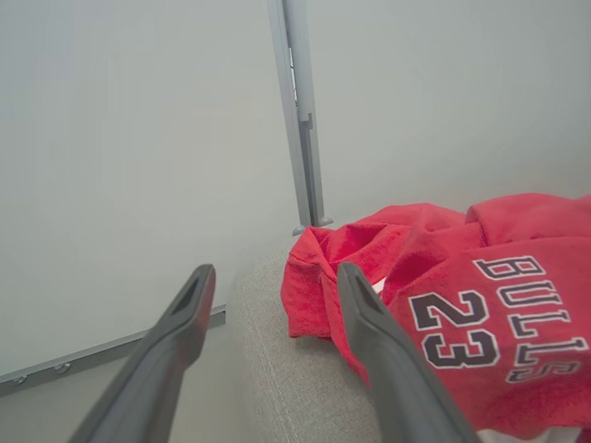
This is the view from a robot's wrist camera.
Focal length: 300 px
The clothing @ <482, 307> — depth in cm? Answer in a sentence.
The depth of the clothing @ <482, 307> is 13.4 cm.

Is point <494, 101> farther from the camera than point <117, 155>?
yes

What's the depth to point <114, 95> in cm? Answer in a sentence.
The distance between the lens and point <114, 95> is 56.1 cm.

